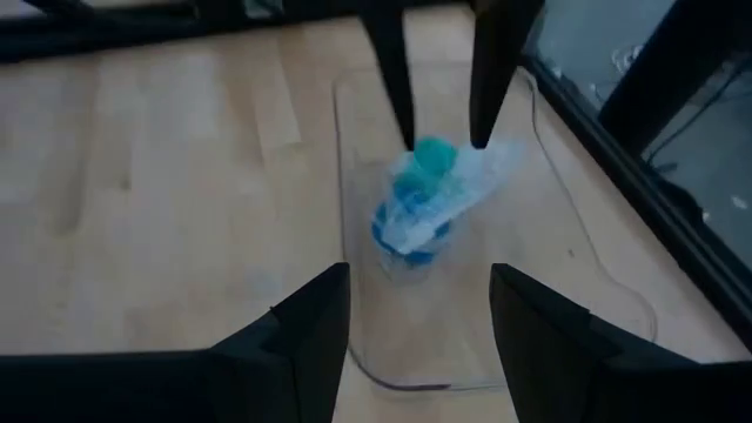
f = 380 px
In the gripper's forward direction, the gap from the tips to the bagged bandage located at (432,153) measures 21.5 cm.
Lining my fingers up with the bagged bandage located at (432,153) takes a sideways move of 3.2 cm right.
